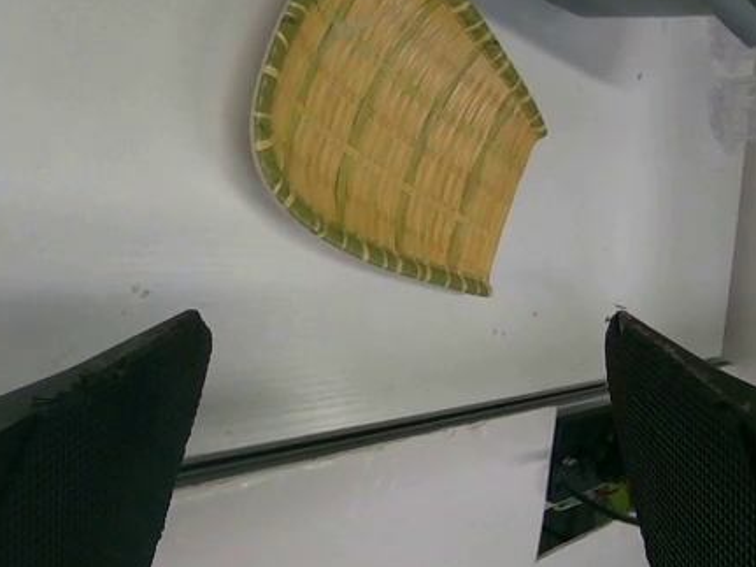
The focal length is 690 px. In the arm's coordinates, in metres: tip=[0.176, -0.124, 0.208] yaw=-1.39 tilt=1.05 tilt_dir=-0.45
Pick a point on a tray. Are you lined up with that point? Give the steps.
Tray: pixel (395, 106)
Going straight down, the gripper lands at: (72, 244)
Error right in the picture ≈ 0.177 m
Error up in the picture ≈ 0.068 m
Picture right, in the arm's axes = (cos(yaw), sin(yaw)) = (cos(-1.39), sin(-1.39)) = (0.180, -0.984)
Picture up, in the arm's axes = (-sin(yaw), cos(yaw)) = (0.984, 0.180)
Move = error right × picture right + error up × picture up = 0.177 × (0.180, -0.984) + 0.068 × (0.984, 0.180) = (0.099, -0.162) m
Goal = tip + move = (0.176, -0.124) + (0.099, -0.162) = (0.275, -0.286) m
Distance to move = √(0.099² + (-0.162)²) = 0.190 m
Lined up (within 0.02 m)? 0.190 ≥ 0.02, so no
